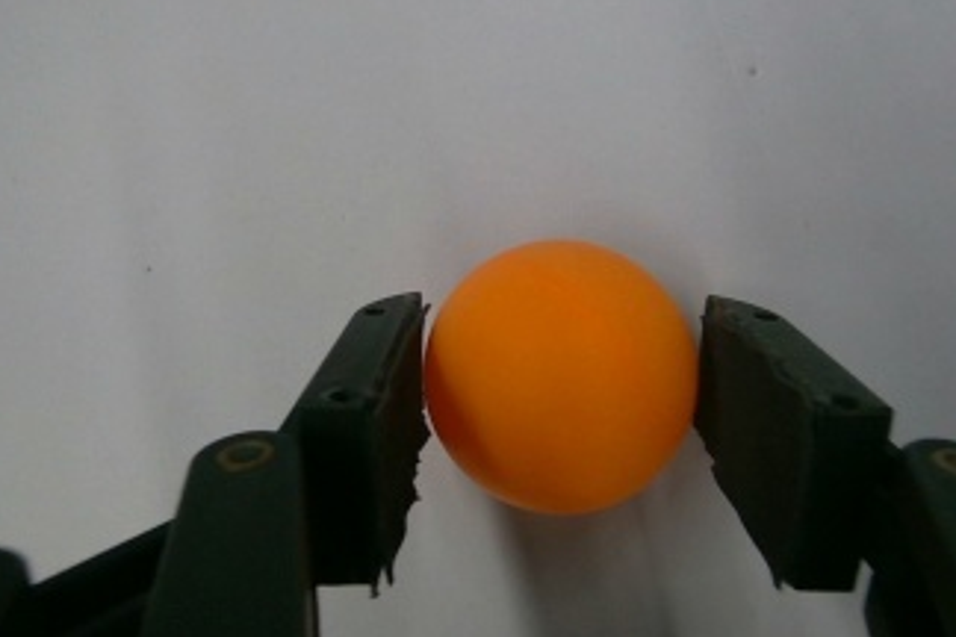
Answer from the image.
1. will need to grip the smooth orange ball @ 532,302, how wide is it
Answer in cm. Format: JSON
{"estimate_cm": 3.4}
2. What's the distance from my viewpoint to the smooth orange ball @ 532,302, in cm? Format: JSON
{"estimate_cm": 7.8}
